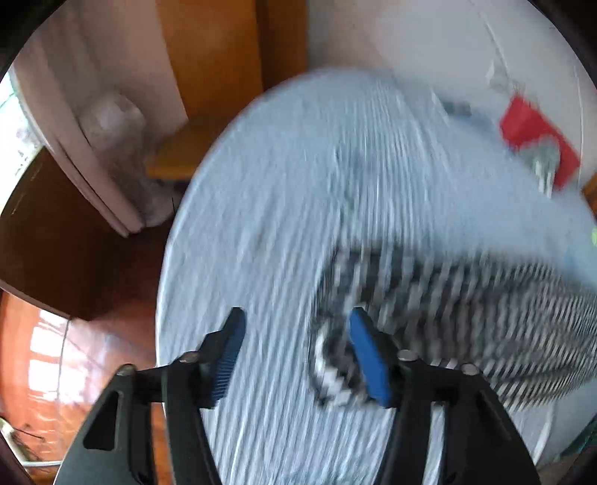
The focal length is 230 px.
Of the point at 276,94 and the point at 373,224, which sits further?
the point at 276,94

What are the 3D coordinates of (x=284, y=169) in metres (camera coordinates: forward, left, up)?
(0.268, 0.011, 0.098)

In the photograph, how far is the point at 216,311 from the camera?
0.195m

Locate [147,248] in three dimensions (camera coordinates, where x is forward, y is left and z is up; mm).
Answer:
(1019, 752, 12)

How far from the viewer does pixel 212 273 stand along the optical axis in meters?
0.211

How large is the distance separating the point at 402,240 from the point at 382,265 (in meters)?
0.039

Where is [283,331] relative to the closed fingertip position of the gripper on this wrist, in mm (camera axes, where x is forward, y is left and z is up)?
(58, 9, -34)

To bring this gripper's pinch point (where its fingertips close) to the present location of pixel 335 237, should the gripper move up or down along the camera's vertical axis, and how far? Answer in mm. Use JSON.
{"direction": "up", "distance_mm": 48}

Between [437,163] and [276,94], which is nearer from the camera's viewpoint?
[437,163]

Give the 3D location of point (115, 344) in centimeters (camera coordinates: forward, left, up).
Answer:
(79.3, 85.8, -45.1)

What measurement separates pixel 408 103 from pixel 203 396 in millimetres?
543

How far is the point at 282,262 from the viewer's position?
8.49 inches

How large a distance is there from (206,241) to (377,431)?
246mm

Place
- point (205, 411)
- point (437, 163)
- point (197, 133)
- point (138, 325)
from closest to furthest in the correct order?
1. point (205, 411)
2. point (437, 163)
3. point (197, 133)
4. point (138, 325)

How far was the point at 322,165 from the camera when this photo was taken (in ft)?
0.890

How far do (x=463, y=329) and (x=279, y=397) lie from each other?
0.191 meters

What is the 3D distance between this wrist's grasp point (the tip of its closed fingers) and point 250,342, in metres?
0.078

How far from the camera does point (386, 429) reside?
0.477 ft

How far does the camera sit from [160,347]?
0.179 metres

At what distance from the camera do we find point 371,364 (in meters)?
0.080

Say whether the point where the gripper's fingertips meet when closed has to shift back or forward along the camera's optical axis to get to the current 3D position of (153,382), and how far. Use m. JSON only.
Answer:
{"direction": "back", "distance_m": 0.066}

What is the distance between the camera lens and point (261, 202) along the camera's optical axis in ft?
0.810

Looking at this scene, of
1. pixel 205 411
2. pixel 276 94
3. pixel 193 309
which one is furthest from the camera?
pixel 276 94

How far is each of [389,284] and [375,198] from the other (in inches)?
4.07

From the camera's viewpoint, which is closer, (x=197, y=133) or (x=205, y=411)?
(x=205, y=411)

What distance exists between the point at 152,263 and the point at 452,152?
1.198m

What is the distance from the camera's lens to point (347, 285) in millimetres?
205
